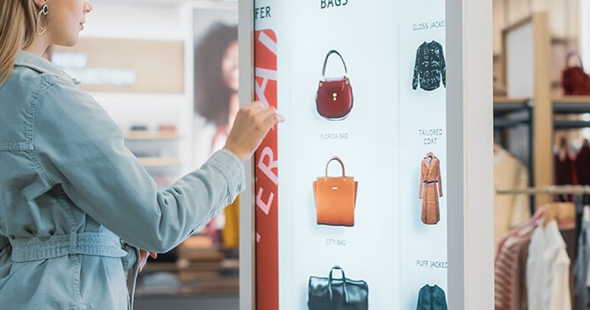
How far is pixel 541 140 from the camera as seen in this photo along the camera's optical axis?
4.56 meters

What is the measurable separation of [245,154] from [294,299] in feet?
1.61

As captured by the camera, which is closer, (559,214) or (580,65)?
(559,214)

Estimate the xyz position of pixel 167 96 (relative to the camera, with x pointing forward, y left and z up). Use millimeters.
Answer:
(7335, 1149, 527)

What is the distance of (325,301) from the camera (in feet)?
6.07

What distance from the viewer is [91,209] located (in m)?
1.38

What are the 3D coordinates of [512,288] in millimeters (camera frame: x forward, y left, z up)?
(3698, -1023, -627)

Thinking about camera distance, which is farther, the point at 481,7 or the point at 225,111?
the point at 225,111

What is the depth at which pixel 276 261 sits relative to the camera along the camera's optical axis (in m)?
1.95

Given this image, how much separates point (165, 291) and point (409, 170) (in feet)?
17.2

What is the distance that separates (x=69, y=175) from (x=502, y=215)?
3897mm

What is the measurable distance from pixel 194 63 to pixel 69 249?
601cm

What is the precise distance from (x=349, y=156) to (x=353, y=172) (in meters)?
0.04

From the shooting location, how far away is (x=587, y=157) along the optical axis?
16.6ft

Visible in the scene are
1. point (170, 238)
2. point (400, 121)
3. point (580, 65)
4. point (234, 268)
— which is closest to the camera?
point (170, 238)

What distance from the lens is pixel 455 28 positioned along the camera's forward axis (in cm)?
152

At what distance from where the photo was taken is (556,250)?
11.2 ft

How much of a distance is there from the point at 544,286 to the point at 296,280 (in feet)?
6.27

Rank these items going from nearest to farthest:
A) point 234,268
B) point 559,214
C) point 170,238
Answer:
point 170,238 < point 559,214 < point 234,268

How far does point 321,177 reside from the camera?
183 cm

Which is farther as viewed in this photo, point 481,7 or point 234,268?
point 234,268

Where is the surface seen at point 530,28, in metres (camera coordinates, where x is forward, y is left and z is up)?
(4.90, -1.47, 0.79)

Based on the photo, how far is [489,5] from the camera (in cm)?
156
